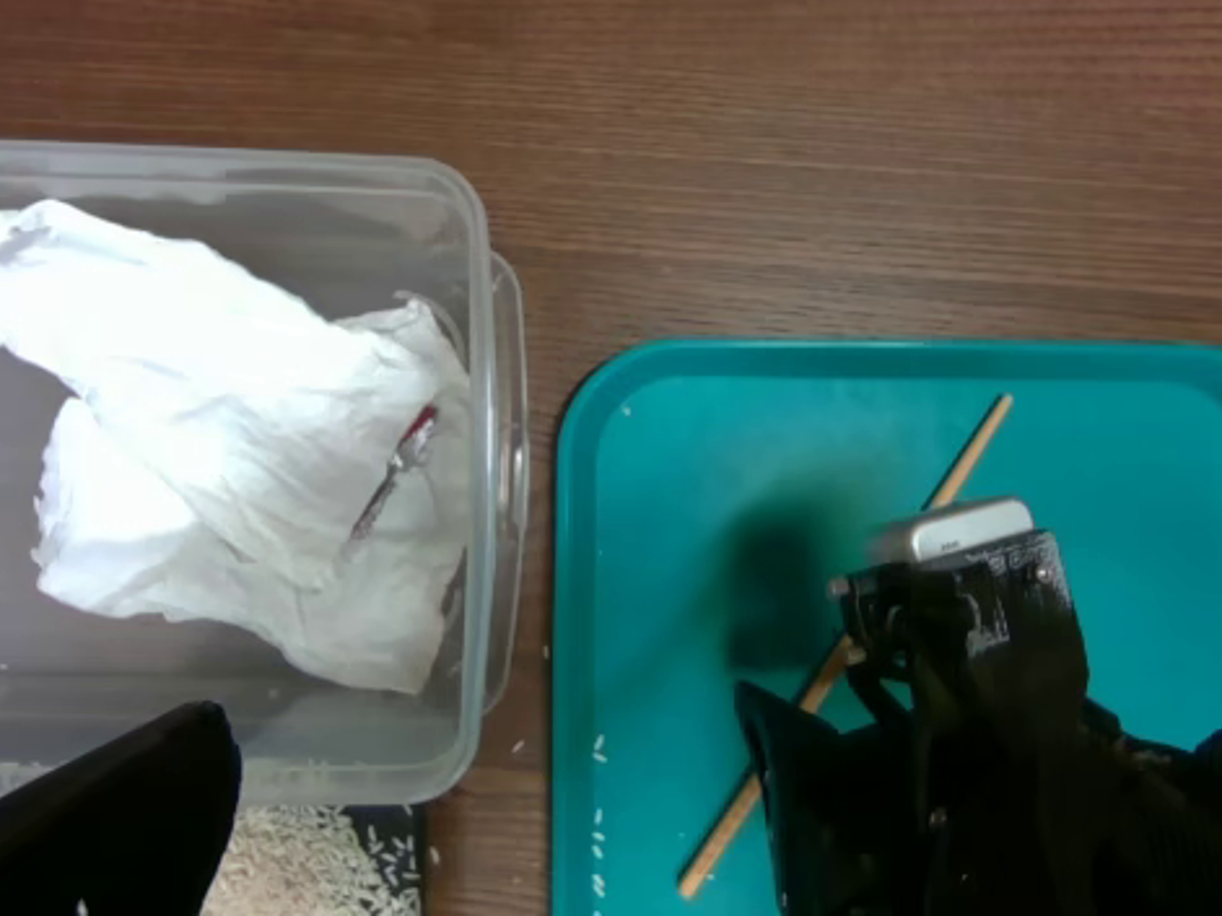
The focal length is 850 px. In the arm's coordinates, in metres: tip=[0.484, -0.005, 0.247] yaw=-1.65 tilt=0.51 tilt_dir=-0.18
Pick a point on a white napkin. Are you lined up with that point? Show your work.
White napkin: at (239, 411)
Where the gripper would land: (607, 564)
Offset right in the picture ≈ -0.129 m
Offset up in the picture ≈ 0.056 m
Picture right, in the arm's axes = (cos(yaw), sin(yaw)) = (cos(-1.65), sin(-1.65)) = (-0.079, -0.997)
Picture up, in the arm's axes = (-sin(yaw), cos(yaw)) = (0.997, -0.079)
Move = offset right × picture right + offset up × picture up = -0.129 × (-0.079, -0.997) + 0.056 × (0.997, -0.079) = (0.066, 0.124) m
New position = tip + move = (0.484, -0.005) + (0.066, 0.124) = (0.550, 0.119) m
Distance to move = √(0.066² + 0.124²) = 0.140 m
Lined up (within 0.02 m)? 0.140 ≥ 0.02, so no
